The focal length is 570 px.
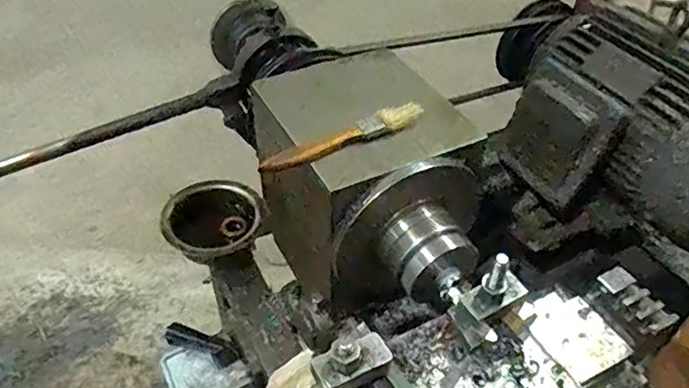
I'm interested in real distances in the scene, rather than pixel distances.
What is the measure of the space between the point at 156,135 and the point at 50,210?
1.288ft

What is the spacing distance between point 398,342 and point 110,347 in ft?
4.07

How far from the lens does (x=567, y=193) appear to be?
0.63 meters

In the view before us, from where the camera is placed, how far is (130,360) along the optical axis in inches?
57.19

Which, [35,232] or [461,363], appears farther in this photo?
[35,232]

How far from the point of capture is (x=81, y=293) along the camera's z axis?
161.7 cm

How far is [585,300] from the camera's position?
0.52 m

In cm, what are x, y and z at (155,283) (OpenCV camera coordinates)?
(-54.5, 25.8, 163.9)

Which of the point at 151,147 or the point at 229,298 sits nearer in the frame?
the point at 229,298

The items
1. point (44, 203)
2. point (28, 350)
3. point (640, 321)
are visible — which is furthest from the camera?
point (44, 203)

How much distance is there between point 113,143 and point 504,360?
1.61 metres

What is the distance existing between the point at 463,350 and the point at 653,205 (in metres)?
0.32

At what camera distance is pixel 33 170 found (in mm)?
1693

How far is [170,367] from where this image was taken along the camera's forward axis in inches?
27.96

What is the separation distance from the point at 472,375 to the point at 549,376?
0.193ft

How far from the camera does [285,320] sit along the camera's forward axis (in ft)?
2.33

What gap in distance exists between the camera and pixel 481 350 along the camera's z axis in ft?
1.46

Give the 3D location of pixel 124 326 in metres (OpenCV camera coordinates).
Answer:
(-0.591, 0.357, 1.523)

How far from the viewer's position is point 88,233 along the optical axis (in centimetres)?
179.8

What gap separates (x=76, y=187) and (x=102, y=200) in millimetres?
83

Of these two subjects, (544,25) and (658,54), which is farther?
(544,25)

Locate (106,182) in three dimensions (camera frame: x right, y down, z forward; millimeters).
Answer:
(-748, -36, 1786)

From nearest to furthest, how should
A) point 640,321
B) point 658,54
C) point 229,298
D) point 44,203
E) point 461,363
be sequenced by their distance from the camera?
point 461,363, point 640,321, point 658,54, point 229,298, point 44,203
